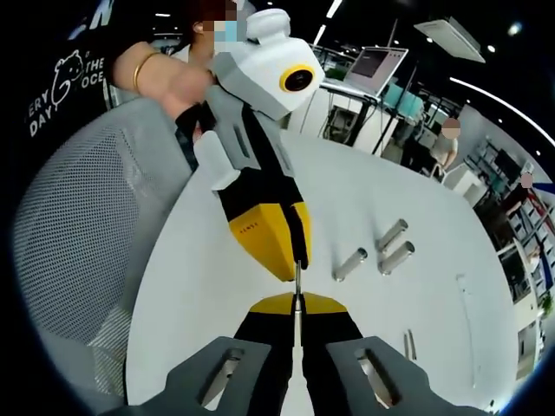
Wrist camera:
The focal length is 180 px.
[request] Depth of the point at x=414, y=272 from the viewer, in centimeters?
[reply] Maybe 26 cm.
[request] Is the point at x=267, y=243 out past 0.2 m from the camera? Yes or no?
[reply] no
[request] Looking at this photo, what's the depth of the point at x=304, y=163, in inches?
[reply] The depth is 16 in.
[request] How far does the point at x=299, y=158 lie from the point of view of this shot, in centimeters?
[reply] About 41 cm from the camera.
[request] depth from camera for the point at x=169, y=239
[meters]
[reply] I'd estimate 0.20 m.
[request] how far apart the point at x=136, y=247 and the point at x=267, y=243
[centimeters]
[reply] Straight line: 21 cm.
